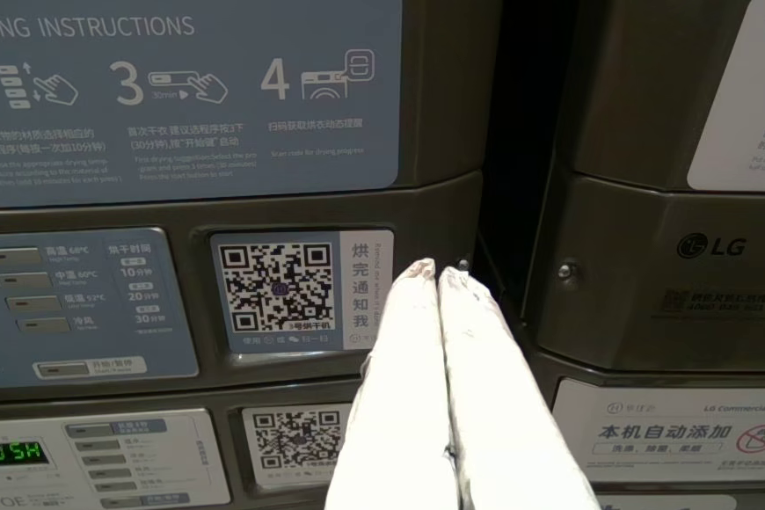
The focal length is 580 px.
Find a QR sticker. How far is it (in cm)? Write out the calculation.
Location: (280, 288)
Endpoints: (225, 288), (333, 285)
Span in the image = √((333 - 225)² + (288 - 285)²) = 108 px
Physical span ≈ 6.1 cm
Depth = focal length · physical span / span in the image = 580 · 6.1 / 108 = 32.8 cm
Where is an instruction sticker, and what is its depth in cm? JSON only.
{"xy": [666, 433], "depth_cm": 42.9}
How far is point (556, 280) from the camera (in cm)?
37.1
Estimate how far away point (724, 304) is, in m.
0.35
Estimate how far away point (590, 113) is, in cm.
30.5
